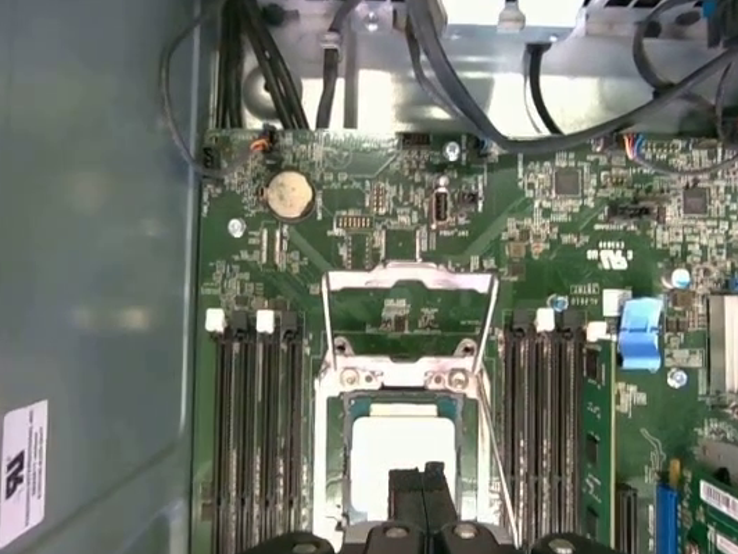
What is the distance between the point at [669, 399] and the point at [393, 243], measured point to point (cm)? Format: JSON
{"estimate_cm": 13.9}
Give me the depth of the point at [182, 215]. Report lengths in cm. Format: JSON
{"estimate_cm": 23.1}
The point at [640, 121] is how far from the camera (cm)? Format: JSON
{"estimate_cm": 23.1}
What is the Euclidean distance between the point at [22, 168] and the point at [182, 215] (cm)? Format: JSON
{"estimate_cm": 10.5}
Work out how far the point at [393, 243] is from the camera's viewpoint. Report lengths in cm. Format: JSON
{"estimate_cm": 24.2}
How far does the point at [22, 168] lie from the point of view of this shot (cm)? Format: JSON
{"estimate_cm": 12.6}
